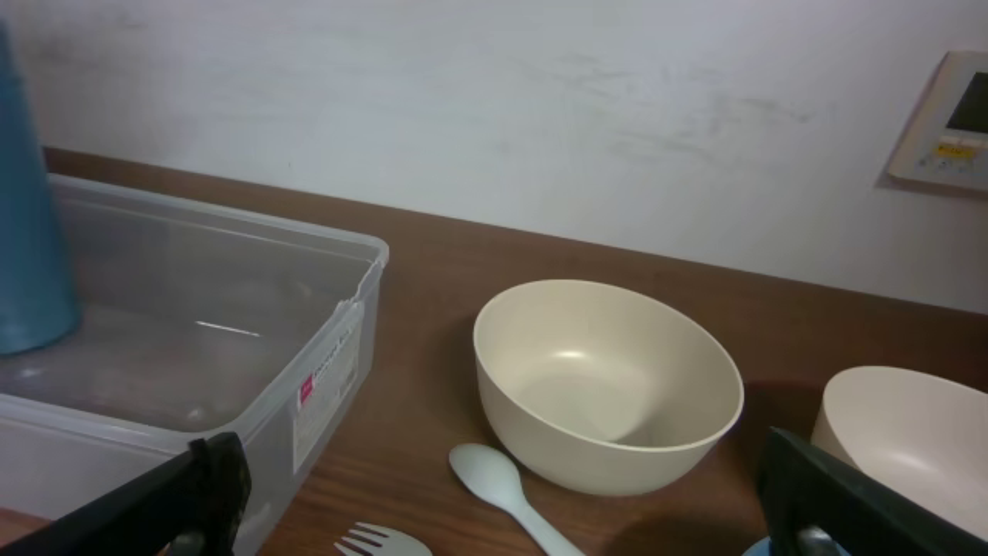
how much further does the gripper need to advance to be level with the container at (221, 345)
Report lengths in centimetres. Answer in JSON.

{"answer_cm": 24.1}

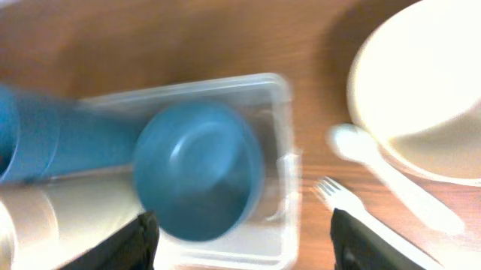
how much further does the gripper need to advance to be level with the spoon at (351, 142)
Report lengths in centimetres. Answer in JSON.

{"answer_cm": 19.3}

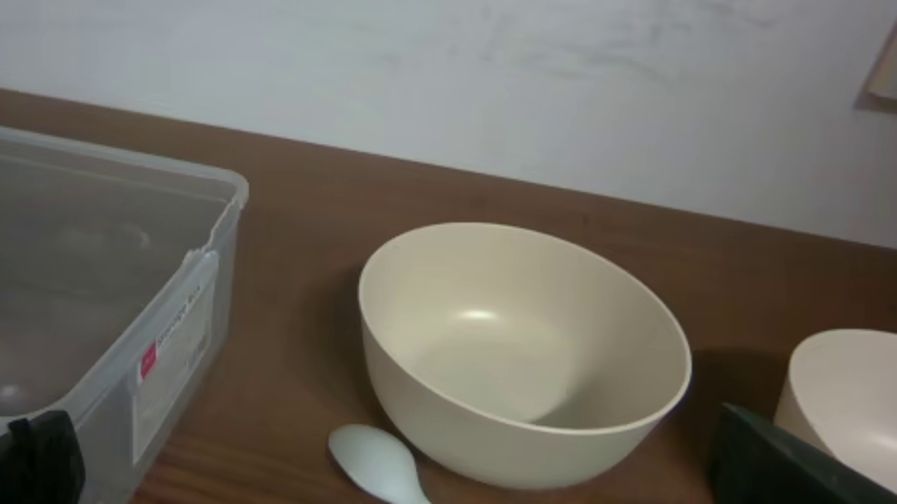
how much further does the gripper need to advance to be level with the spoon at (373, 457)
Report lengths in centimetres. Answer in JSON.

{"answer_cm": 14.7}

